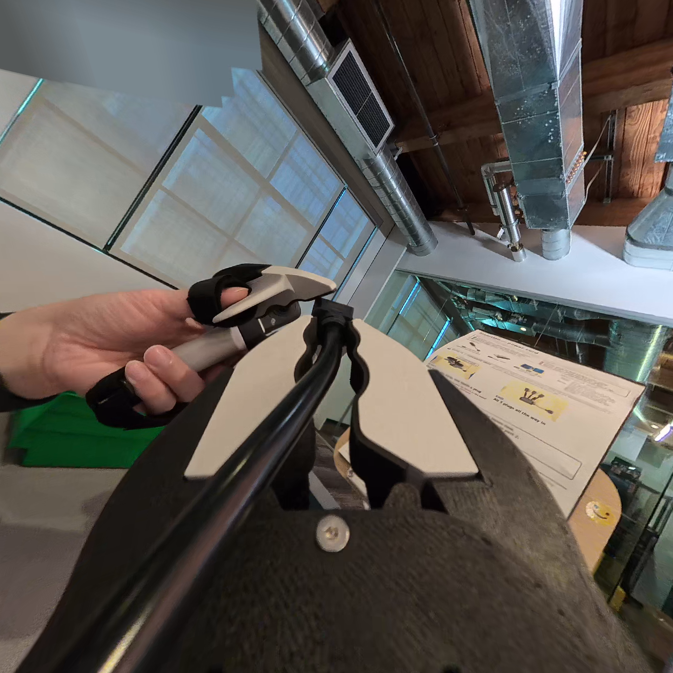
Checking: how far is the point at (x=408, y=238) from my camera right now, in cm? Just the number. 346.1
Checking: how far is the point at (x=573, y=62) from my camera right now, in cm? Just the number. 146.7
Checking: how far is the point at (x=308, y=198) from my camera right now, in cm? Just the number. 319.1
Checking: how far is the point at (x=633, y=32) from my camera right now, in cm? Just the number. 163.7
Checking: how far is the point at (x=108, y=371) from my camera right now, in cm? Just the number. 18.6
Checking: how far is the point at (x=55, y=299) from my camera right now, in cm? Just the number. 211.6
